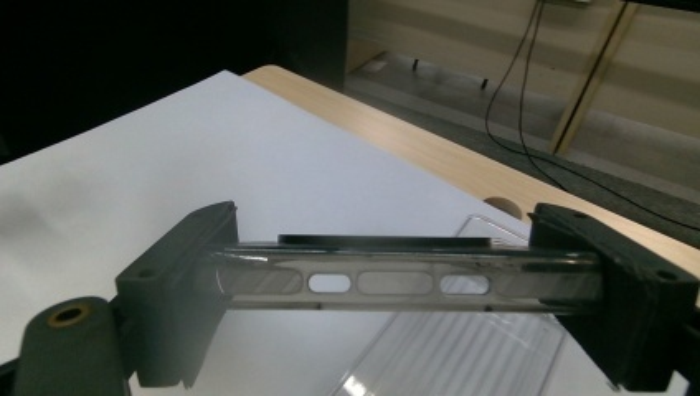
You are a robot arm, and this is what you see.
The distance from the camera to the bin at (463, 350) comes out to 30 cm.
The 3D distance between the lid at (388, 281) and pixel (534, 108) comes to 198 cm.
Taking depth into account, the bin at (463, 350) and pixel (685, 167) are 171 cm apart.
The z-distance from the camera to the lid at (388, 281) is 7 cm.
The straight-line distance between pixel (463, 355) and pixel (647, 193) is 150 cm.
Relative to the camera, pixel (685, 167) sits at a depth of 143 cm.
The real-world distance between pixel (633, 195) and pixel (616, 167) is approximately 15 cm.
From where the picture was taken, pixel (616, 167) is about 146 cm away.
